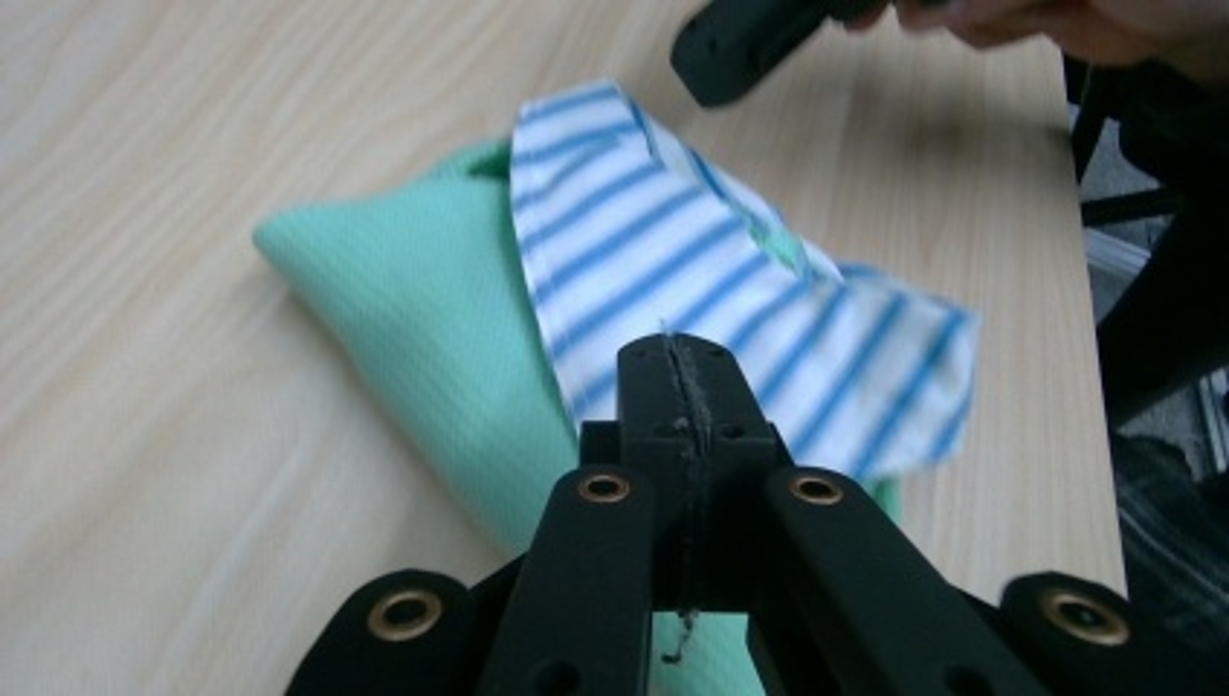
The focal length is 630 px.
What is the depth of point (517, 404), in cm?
14.2
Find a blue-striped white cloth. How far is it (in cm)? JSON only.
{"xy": [598, 158], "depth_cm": 17.8}
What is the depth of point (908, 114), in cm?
27.4
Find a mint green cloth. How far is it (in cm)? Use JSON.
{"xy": [398, 262], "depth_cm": 15.6}
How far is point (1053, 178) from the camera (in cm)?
27.0
